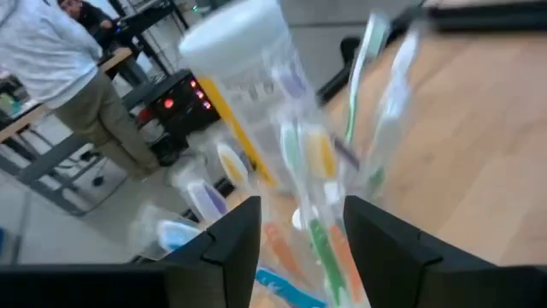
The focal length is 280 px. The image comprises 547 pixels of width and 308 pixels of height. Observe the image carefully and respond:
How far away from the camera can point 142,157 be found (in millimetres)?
2259

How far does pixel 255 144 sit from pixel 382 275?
0.238 meters

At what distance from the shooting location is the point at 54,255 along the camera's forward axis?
2122 millimetres

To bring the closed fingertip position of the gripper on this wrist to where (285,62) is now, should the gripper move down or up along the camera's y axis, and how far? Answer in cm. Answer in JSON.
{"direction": "up", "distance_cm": 10.6}

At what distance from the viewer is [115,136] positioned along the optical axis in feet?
6.855

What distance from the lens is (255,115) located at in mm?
275

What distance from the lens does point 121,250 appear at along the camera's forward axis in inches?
71.49

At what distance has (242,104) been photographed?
26.6 centimetres

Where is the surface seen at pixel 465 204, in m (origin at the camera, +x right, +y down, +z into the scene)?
(0.179, 0.046, 0.259)

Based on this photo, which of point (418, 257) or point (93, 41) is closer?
point (418, 257)

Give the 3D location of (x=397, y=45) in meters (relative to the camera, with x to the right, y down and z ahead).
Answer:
(0.223, -0.203, 0.505)

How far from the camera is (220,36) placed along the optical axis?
0.753 ft

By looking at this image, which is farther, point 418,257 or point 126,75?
point 126,75

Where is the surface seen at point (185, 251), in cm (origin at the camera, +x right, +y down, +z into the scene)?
(-2.1, 2.2, 6.4)

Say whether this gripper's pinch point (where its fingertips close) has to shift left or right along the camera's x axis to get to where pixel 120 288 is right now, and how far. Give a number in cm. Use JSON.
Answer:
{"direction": "left", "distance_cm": 3.0}

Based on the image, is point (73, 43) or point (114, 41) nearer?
point (73, 43)

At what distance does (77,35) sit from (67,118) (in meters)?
0.546

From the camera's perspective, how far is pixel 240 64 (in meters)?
0.240

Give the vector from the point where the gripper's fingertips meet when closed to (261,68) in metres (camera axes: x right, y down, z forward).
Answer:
(-0.022, -0.097, 0.137)

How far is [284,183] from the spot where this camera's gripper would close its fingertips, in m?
0.234

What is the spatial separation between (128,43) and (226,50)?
8.640 ft

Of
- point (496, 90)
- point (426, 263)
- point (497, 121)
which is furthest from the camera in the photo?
point (496, 90)

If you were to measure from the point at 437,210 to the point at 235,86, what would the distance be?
22.6 centimetres

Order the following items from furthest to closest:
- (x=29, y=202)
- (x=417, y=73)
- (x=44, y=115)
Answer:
(x=29, y=202), (x=44, y=115), (x=417, y=73)

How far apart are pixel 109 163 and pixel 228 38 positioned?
313.2 cm

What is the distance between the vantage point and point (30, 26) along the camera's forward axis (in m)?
1.482

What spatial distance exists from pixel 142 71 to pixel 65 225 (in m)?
1.495
